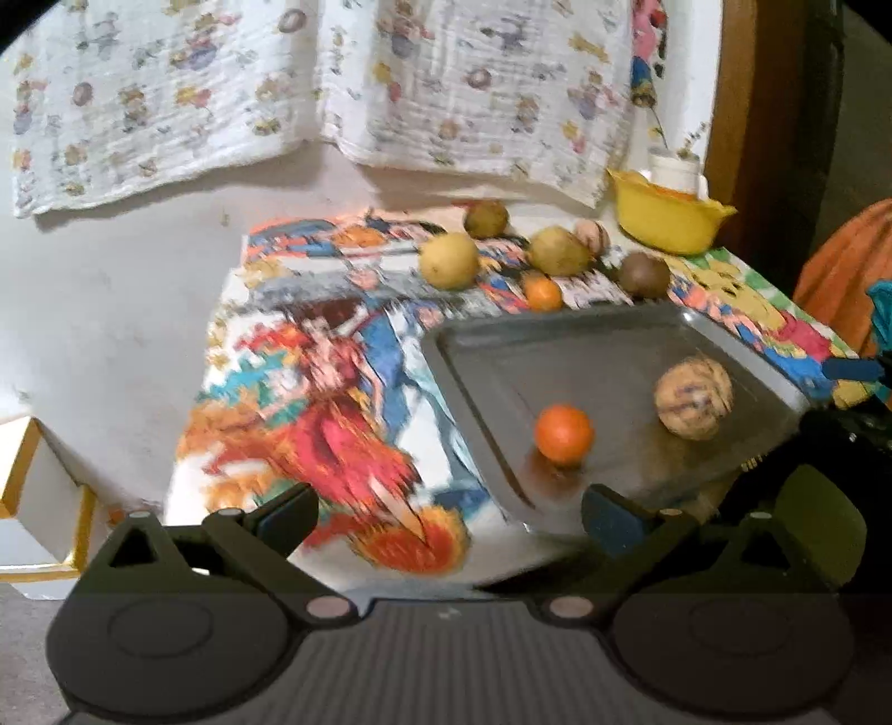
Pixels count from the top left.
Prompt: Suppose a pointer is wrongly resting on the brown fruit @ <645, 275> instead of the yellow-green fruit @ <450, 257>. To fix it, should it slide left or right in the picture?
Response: Left.

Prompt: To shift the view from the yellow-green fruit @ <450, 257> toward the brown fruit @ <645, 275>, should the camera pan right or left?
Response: Right.

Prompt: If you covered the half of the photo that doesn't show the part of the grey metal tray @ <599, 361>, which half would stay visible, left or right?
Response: Right.

